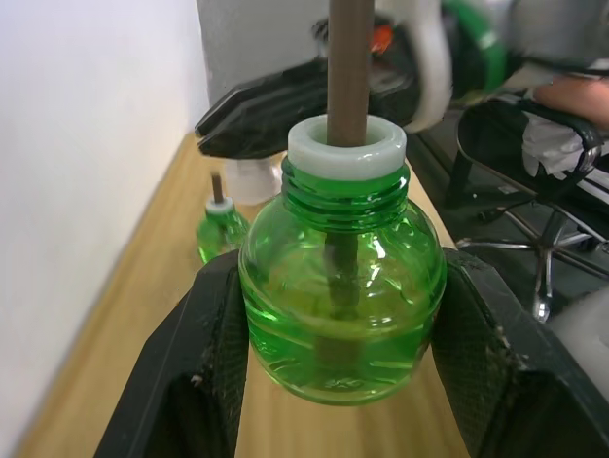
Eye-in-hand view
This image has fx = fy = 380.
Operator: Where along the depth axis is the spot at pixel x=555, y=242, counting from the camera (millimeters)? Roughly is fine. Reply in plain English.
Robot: 1056 millimetres from the camera.
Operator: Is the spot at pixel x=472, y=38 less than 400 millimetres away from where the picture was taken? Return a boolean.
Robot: True
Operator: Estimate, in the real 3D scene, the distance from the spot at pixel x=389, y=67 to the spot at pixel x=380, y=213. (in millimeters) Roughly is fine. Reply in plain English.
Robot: Roughly 111 millimetres in a straight line.
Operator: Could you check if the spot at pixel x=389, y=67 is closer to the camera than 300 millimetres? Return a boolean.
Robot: True
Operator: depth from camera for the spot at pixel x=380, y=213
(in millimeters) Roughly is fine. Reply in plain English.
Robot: That's 68 millimetres.
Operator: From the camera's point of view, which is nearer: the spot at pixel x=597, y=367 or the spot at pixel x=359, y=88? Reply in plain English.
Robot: The spot at pixel x=359, y=88 is closest.
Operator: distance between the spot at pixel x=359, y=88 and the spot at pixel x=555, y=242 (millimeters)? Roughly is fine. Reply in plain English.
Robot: Roughly 1206 millimetres.
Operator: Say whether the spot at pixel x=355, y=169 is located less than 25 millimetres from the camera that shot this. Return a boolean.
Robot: False
